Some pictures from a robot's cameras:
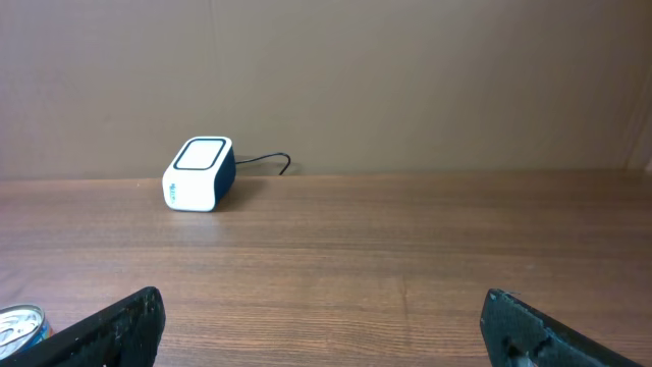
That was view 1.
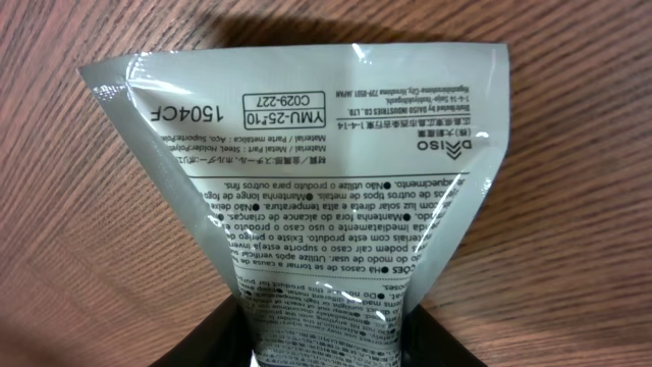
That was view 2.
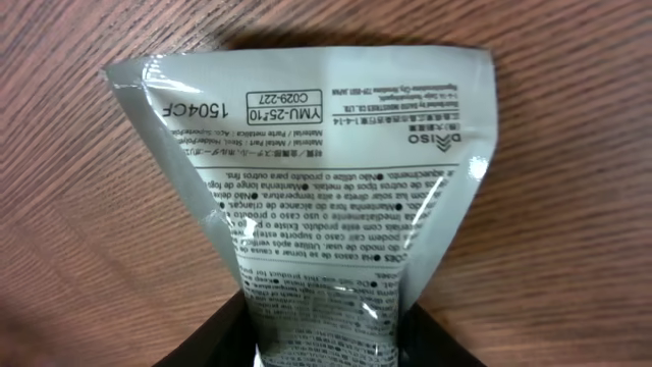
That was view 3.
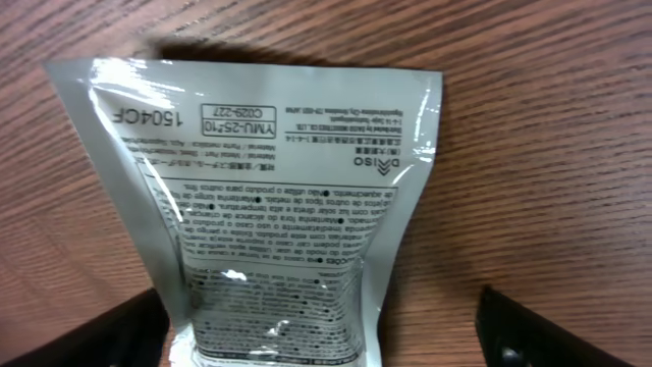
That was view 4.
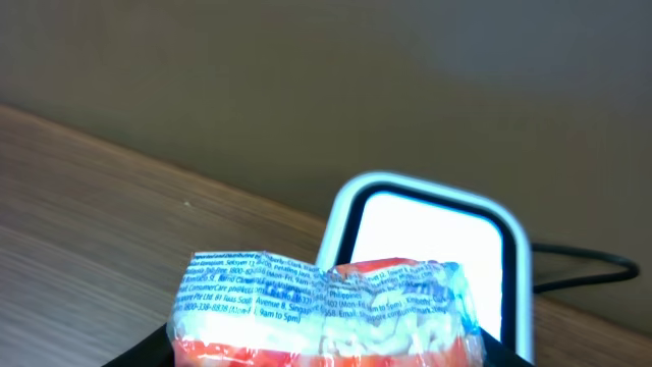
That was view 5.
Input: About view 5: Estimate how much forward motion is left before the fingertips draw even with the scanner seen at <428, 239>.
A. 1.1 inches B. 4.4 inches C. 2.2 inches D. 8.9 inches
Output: C
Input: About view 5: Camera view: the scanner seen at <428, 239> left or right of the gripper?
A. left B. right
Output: B
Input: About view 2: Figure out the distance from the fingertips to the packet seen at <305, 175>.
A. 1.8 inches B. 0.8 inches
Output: A
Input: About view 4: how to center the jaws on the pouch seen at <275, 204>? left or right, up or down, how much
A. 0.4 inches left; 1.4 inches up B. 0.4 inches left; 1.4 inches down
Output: A
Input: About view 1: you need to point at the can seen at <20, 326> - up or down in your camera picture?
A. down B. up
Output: A
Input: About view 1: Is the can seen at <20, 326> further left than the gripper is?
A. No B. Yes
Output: B
